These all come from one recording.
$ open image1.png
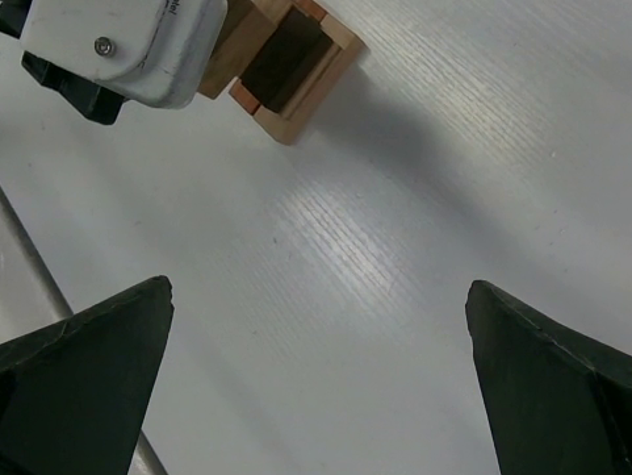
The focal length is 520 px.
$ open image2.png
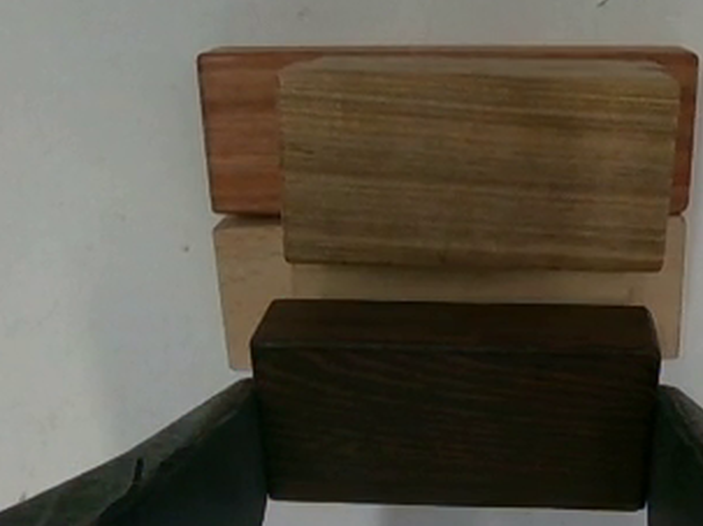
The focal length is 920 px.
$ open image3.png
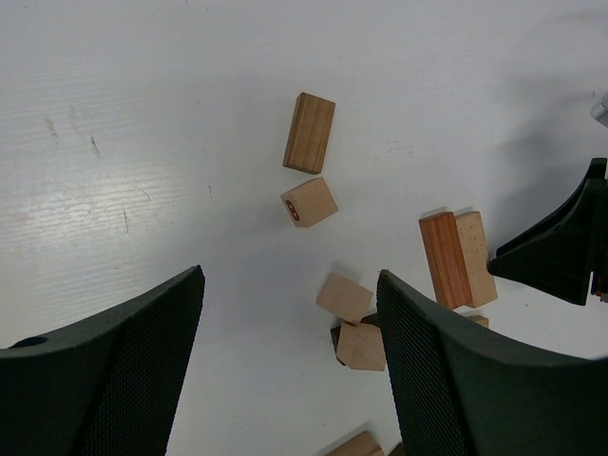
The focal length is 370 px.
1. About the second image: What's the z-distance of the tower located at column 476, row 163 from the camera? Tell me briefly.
Maybe 13.6 cm.
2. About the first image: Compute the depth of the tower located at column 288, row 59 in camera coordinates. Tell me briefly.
Somewhere near 32.2 cm.
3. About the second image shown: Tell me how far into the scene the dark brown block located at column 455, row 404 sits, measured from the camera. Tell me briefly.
About 13.4 cm.
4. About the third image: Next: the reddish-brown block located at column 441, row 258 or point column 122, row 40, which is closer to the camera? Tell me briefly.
Going with point column 122, row 40.
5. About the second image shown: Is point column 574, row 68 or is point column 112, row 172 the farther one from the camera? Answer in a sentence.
Point column 112, row 172 sits farther back.
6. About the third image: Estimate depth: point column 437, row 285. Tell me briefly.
Maybe 34.6 cm.
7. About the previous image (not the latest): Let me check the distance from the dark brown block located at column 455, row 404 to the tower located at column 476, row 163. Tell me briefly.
About 3.6 cm apart.
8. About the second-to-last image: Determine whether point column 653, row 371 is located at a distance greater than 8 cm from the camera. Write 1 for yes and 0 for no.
1
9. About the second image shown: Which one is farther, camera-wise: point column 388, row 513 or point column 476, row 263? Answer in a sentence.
I think point column 388, row 513.
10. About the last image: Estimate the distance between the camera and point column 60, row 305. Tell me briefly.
Estimated at 25.7 cm.
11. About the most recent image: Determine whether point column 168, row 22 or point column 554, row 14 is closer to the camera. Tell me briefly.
point column 168, row 22
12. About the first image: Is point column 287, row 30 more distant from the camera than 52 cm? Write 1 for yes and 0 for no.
0
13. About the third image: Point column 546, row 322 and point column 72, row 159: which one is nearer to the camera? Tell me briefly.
Point column 72, row 159, I think.
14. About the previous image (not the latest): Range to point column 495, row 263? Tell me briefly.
14.1 cm, roughly.
